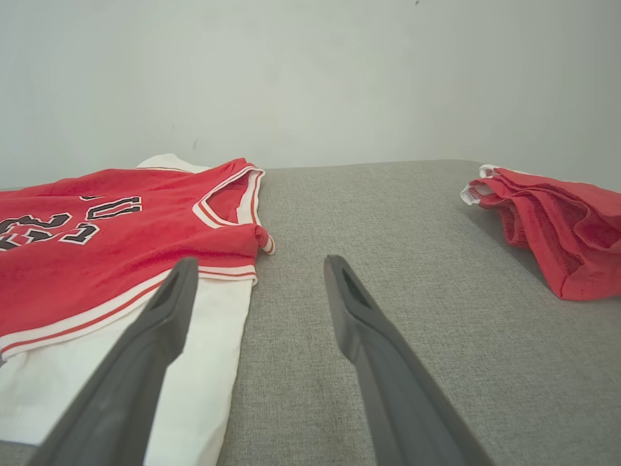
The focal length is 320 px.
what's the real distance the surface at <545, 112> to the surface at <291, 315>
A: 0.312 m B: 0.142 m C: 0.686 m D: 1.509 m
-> C
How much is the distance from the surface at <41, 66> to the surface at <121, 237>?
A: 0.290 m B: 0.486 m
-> B
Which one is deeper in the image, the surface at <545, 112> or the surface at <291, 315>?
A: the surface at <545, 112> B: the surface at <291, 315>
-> A
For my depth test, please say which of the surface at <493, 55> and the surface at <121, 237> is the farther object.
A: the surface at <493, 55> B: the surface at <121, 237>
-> A
